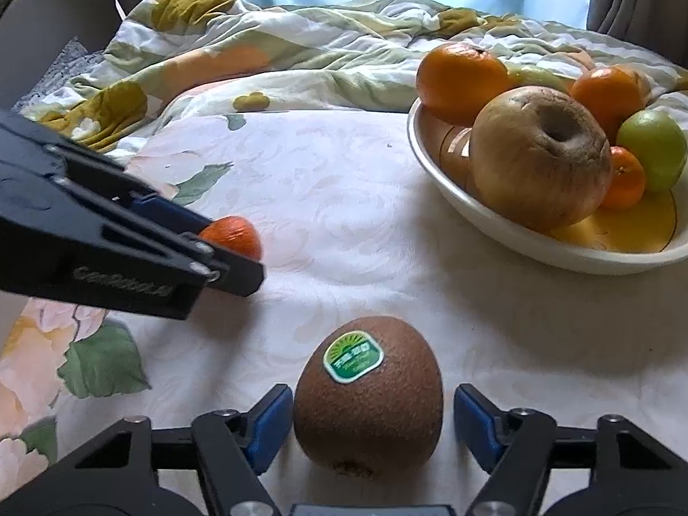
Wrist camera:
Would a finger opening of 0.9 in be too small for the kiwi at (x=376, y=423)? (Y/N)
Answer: Y
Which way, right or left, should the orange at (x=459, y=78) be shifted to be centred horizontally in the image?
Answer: left
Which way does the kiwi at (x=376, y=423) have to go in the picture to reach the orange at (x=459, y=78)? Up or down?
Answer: up
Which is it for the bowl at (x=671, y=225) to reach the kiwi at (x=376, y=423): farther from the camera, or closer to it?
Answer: closer
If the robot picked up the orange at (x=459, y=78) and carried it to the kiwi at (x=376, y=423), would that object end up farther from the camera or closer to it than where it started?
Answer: closer
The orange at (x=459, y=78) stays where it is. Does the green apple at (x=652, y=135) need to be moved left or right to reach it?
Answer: left
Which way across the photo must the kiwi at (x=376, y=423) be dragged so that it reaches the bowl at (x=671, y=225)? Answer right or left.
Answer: right
